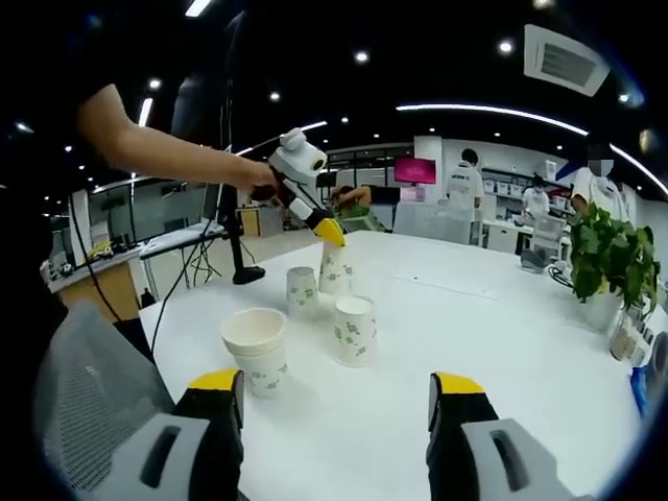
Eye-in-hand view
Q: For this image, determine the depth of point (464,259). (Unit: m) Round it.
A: 0.76 m
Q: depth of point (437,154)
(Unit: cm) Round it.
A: 420 cm
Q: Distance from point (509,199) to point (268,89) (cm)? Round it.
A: 519 cm
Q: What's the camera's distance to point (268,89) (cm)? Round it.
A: 251 cm
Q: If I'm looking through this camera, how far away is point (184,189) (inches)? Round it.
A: 182 in
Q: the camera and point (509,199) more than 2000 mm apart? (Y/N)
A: Y
